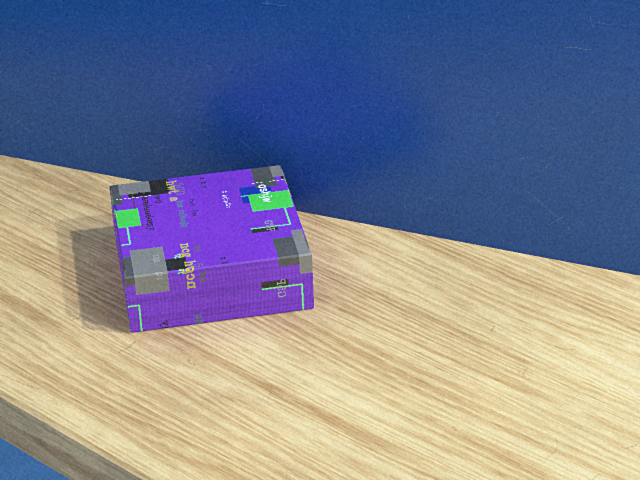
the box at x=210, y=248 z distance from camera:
83 cm
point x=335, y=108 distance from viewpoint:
87 cm
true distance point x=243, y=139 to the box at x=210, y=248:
10 cm
